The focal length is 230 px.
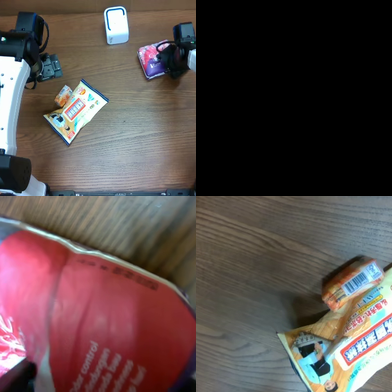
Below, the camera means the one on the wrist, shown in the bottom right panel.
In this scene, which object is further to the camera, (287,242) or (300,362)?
(287,242)

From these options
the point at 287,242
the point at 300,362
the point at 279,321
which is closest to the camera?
the point at 300,362

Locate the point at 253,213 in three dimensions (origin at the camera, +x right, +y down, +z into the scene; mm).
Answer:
(-53, -106, 297)

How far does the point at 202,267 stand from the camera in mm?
322

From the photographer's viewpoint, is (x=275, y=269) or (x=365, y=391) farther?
(x=365, y=391)

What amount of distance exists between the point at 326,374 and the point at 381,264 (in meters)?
0.157

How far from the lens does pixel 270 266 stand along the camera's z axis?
310 millimetres

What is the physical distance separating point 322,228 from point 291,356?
0.167 m

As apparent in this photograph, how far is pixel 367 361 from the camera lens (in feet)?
0.996

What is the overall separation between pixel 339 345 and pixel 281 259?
0.135 meters

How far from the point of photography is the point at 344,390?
30.2 cm

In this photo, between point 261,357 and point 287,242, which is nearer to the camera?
point 287,242

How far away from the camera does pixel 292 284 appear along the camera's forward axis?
312mm

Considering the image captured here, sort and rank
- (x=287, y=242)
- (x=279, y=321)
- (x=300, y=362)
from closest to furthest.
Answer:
(x=300, y=362)
(x=287, y=242)
(x=279, y=321)

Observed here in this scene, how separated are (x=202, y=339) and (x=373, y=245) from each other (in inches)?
11.10

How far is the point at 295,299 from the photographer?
31.7 centimetres

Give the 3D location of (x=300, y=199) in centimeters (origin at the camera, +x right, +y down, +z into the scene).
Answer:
(0.9, -12.2, 28.6)

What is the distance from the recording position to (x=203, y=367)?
14.18 inches

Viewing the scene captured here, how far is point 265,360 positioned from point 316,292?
129 mm

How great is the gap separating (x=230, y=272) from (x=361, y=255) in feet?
0.592

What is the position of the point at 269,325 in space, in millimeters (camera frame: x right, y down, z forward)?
(-34, 45, 330)

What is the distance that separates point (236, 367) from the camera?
1.158 ft

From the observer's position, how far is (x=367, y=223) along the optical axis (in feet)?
0.927
